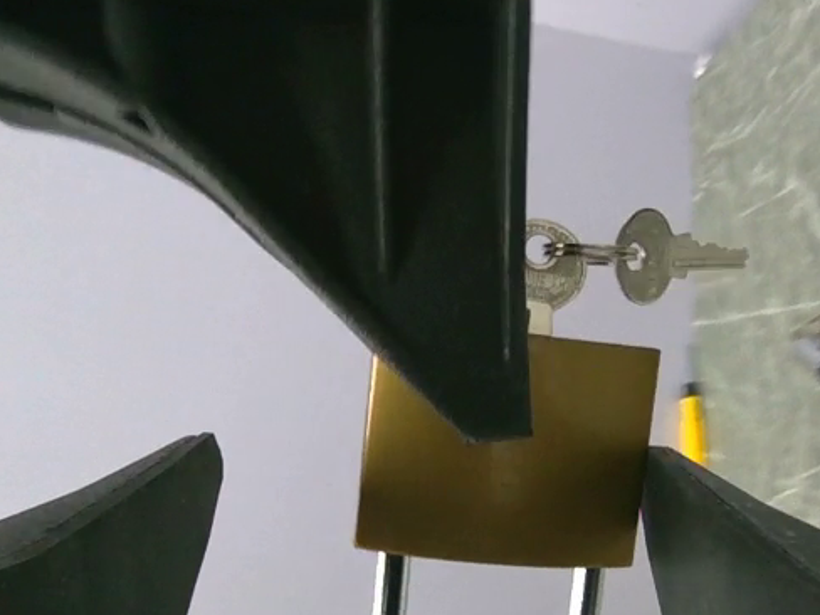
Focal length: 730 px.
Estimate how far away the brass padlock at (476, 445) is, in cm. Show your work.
True size ≈ 5.5 cm
Edges: (365, 434), (644, 463)
Apparent size = √((644 - 365)² + (463 - 434)²) = 281 px
Distance = focal length × true size / apparent size = 730 × 5.5 / 281 = 14.3 cm
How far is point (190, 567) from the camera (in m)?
0.135
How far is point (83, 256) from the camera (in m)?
0.710
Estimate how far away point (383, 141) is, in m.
0.119
